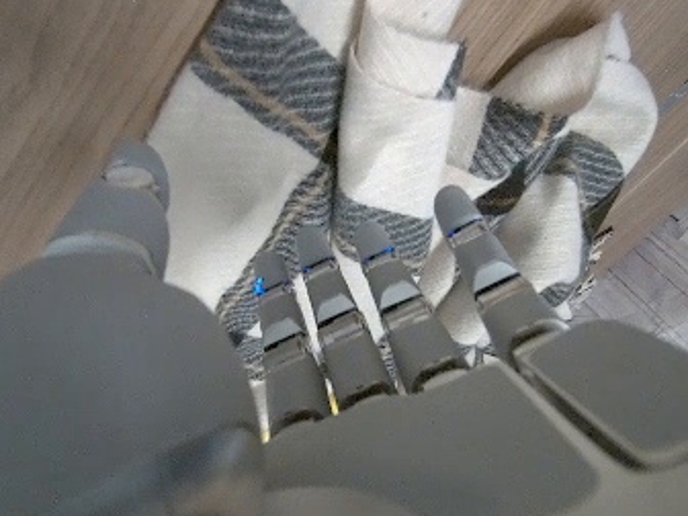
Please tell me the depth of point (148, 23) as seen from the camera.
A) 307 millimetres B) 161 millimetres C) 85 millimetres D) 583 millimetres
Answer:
B) 161 millimetres
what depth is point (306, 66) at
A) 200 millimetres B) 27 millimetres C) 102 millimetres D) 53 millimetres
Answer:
A) 200 millimetres
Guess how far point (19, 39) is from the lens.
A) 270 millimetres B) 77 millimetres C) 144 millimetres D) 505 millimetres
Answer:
C) 144 millimetres
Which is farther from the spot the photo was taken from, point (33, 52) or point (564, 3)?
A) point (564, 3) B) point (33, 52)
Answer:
A) point (564, 3)
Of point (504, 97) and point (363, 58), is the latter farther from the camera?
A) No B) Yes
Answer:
A) No
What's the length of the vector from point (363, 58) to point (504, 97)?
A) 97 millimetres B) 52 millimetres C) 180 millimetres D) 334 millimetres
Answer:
A) 97 millimetres
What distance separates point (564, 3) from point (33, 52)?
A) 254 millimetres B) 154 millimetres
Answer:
A) 254 millimetres
